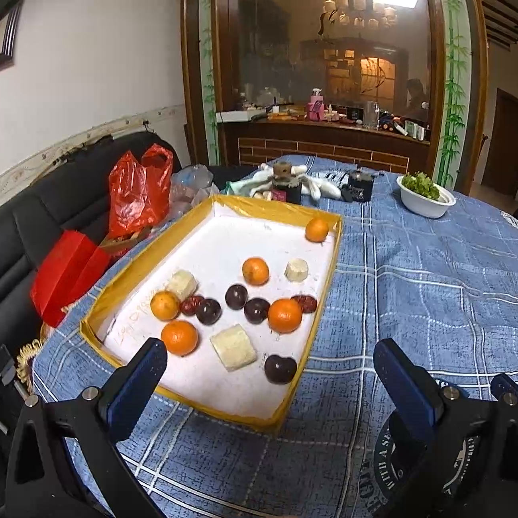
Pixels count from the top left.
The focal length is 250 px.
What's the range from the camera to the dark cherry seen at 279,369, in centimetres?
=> roughly 19.5 centimetres
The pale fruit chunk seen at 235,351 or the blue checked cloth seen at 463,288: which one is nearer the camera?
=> the pale fruit chunk
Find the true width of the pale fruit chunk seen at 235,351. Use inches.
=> roughly 1.2 inches
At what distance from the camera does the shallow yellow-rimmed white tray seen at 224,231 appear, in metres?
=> roughly 0.392 metres
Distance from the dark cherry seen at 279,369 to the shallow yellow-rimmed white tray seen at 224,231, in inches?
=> roughly 10.2 inches
